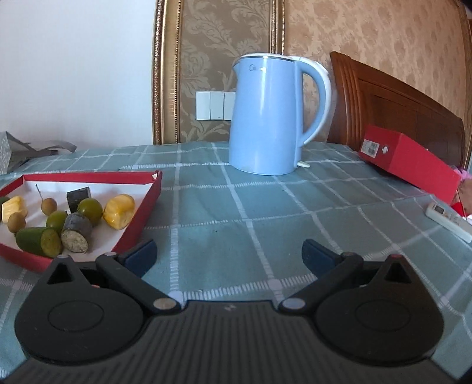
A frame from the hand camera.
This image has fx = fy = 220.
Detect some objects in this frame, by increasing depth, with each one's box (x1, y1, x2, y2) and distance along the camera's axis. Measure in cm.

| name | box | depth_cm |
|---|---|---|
| dark cylindrical vegetable piece | [61, 212, 93, 253] | 17.8 |
| green lime | [46, 211, 68, 235] | 19.2 |
| green lime | [77, 198, 103, 226] | 22.6 |
| yellow fruit | [103, 194, 135, 230] | 23.1 |
| dark cylindrical vegetable piece | [66, 187, 91, 213] | 23.6 |
| red box | [0, 171, 162, 273] | 31.0 |
| blue electric kettle | [229, 53, 331, 175] | 39.6 |
| white wall switch | [195, 91, 211, 121] | 62.7 |
| white wall switch | [210, 92, 224, 120] | 63.5 |
| white wall switch | [223, 92, 235, 121] | 64.2 |

